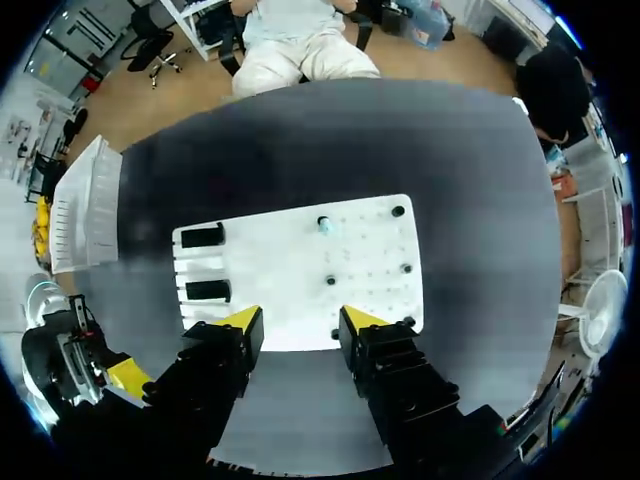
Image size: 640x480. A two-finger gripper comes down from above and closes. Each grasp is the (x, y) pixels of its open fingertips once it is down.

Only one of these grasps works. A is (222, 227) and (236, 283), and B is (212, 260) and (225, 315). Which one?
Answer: B

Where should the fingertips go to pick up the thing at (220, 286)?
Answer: [[213, 270], [219, 306]]

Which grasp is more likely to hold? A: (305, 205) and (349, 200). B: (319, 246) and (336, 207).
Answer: B

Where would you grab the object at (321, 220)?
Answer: [[311, 233], [338, 216]]

